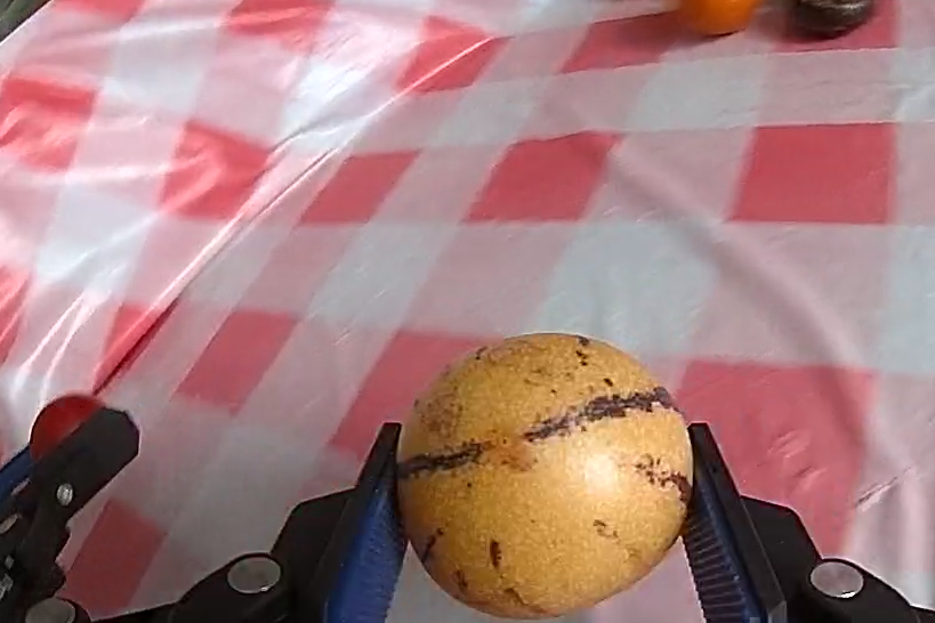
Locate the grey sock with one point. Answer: Not visible
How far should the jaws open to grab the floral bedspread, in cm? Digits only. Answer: Not in frame
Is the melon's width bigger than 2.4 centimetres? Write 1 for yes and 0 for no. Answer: 1
